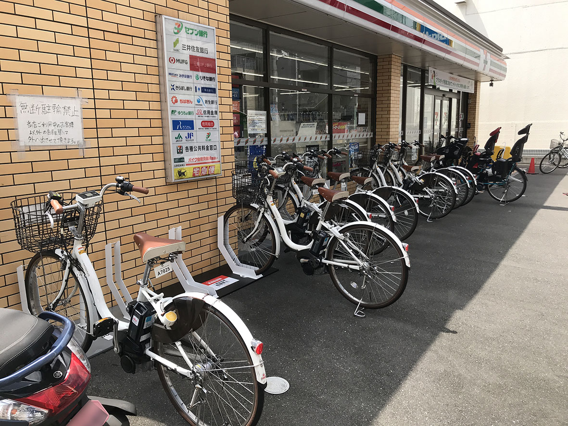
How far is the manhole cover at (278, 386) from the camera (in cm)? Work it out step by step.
Edges: (266, 385), (289, 385)
Physical size ~ 15.4 cm
Apparent size = 289 - 266 = 23 px
Focal length ~ 410 px
Distance = focal length * physical size / apparent size = 410 * 15.4 / 23 = 274.5 cm
